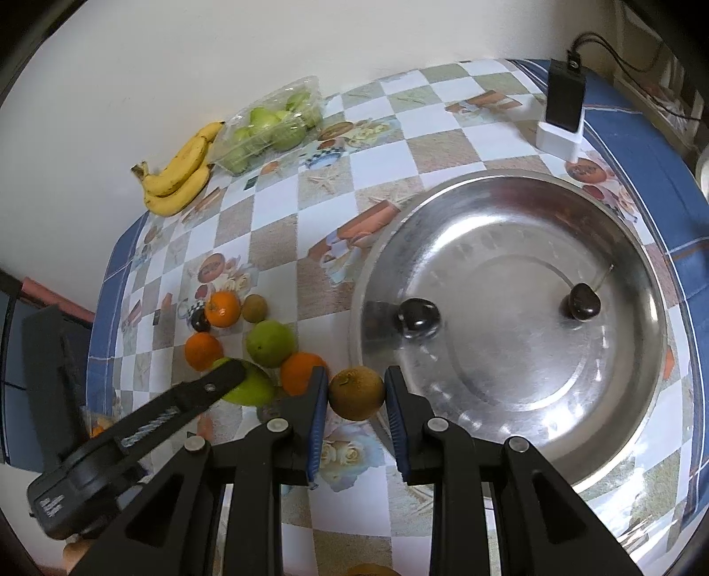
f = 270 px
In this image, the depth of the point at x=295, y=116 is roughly 0.286 meters.
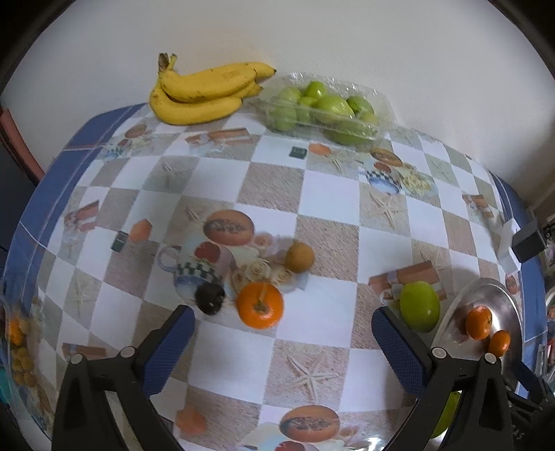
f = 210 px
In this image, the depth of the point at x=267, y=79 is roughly 0.296 meters.
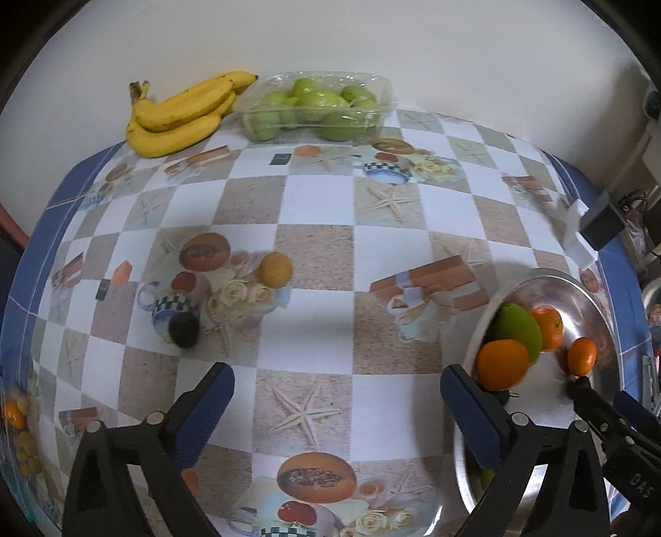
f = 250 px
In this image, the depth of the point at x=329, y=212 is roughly 0.221 meters.
